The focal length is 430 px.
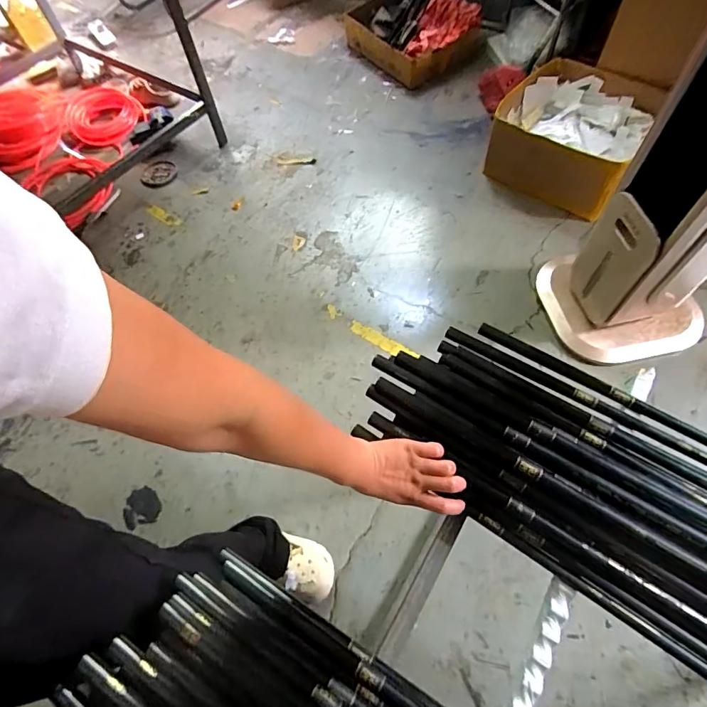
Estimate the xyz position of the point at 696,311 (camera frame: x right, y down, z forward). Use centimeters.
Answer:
(90.1, -11.1, 111.8)

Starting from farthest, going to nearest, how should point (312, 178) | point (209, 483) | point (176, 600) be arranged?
point (312, 178), point (209, 483), point (176, 600)

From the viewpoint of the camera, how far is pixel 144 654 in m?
0.438

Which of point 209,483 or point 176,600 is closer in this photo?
point 176,600

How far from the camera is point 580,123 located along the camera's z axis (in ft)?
4.506

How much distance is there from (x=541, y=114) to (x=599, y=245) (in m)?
0.698

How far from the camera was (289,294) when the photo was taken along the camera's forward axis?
1362 mm

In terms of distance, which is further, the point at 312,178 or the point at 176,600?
the point at 312,178

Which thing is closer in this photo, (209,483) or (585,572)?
(585,572)

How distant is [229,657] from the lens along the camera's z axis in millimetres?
453

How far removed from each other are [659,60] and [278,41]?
5.077 feet

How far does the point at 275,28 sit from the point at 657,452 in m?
2.270

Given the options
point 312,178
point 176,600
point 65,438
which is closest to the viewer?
point 176,600

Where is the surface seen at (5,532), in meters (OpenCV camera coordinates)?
(-0.315, 0.162, 0.385)

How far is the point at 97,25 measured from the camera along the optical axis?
205.0cm

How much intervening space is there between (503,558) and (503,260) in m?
0.920

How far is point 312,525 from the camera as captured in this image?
3.387ft

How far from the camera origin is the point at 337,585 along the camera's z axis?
0.965m

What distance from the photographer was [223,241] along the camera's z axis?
147.2 cm

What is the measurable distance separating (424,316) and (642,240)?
0.558 m

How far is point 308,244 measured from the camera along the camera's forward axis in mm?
1433

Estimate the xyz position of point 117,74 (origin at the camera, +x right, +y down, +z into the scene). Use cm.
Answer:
(-100.7, -118.8, 181.2)

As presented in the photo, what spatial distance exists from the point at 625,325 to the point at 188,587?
1.191 metres
